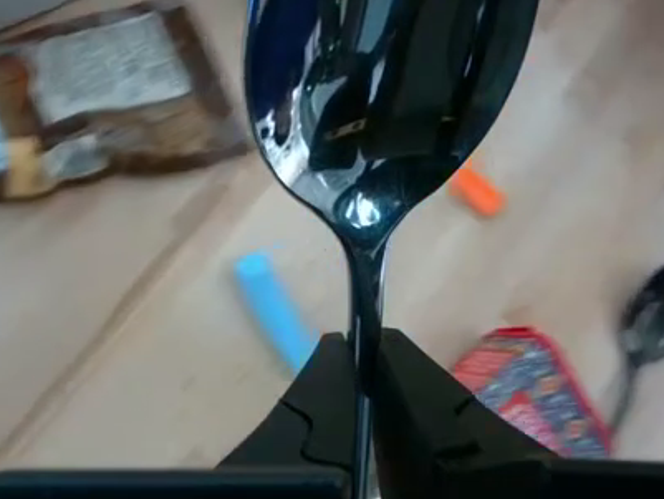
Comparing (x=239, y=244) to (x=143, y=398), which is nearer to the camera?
(x=143, y=398)

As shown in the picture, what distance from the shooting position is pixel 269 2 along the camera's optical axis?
8.8cm

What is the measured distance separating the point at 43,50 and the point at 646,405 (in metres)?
0.35

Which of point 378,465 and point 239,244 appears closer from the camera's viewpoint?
point 378,465

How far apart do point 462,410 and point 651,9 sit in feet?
1.21

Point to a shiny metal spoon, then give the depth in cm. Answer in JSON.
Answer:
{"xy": [391, 92], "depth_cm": 9.2}

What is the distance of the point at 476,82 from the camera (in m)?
0.09

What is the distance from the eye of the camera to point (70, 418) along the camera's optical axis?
207mm

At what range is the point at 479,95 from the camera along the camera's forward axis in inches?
3.71

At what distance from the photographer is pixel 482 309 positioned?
27.7cm

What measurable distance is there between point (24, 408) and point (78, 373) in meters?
0.02

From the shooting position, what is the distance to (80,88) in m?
0.21

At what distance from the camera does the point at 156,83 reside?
0.754 ft

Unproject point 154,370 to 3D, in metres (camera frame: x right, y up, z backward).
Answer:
(-0.075, -0.051, -0.220)

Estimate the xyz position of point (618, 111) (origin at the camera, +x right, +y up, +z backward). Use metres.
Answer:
(0.168, 0.081, -0.324)

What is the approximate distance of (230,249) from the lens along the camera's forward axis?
0.778ft

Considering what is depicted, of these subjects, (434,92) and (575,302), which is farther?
(575,302)

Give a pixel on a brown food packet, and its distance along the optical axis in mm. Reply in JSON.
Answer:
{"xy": [68, 98], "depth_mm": 208}

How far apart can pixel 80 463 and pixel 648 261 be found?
0.32 metres
